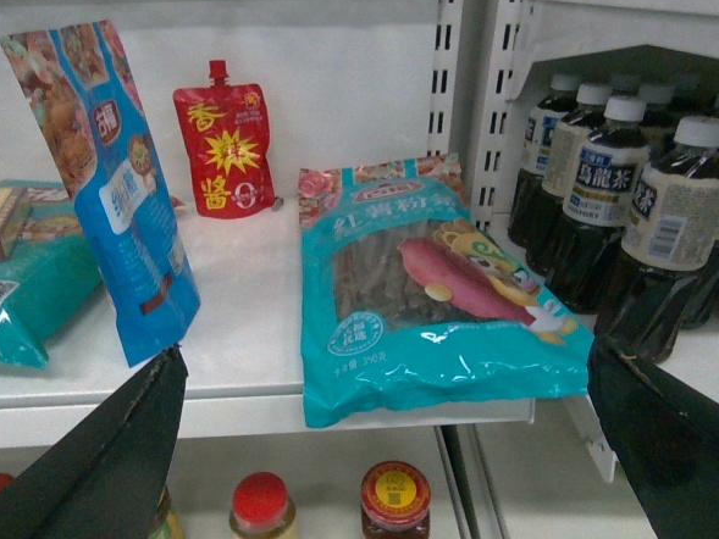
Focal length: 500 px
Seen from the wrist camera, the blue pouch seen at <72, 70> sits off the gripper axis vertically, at 1.8 cm up.
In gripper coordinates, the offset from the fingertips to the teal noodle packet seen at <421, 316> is 5.1 cm to the right, 13.8 cm down and 19.8 cm forward.
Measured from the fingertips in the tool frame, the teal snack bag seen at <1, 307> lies 23.9 cm to the left, 13.2 cm down and 20.2 cm forward.
